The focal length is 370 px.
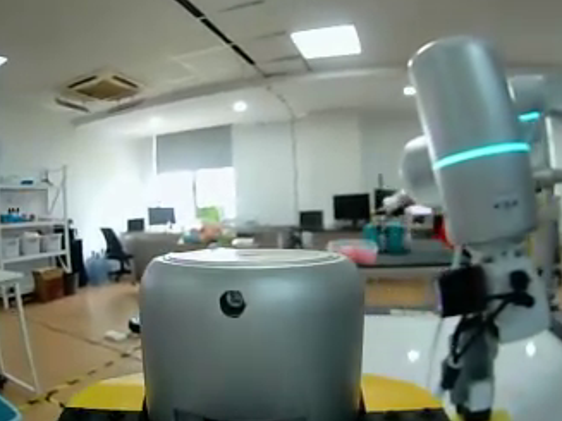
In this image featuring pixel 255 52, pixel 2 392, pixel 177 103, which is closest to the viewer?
pixel 2 392

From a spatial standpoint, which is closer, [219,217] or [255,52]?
[219,217]

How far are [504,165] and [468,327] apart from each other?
142 millimetres

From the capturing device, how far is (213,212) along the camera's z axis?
2598 mm

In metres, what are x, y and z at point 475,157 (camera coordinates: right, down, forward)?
(0.165, -0.046, 0.275)

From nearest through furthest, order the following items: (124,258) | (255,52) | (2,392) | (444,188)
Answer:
(444,188)
(2,392)
(255,52)
(124,258)

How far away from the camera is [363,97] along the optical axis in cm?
463.3

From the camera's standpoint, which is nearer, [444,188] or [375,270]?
[444,188]

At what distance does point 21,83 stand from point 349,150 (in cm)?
431.7

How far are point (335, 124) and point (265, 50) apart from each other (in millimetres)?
1822

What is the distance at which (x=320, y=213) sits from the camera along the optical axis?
494.5 centimetres

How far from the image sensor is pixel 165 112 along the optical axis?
16.134ft

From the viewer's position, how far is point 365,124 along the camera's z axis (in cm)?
489.0

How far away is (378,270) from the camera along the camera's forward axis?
163.7 cm

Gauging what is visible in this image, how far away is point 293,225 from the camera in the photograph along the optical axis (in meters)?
5.117

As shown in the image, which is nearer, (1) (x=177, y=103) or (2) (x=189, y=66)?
(2) (x=189, y=66)

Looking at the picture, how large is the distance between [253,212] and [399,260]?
3.713 meters

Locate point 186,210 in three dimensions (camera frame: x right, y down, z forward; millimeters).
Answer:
(-1475, -3, 5565)

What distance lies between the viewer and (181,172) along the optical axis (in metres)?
5.593

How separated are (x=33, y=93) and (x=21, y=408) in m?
3.766

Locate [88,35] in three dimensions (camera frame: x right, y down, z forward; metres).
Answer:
(-1.661, -1.561, 2.603)

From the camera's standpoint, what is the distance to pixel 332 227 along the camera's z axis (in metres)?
4.887

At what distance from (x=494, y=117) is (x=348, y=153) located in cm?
479.7
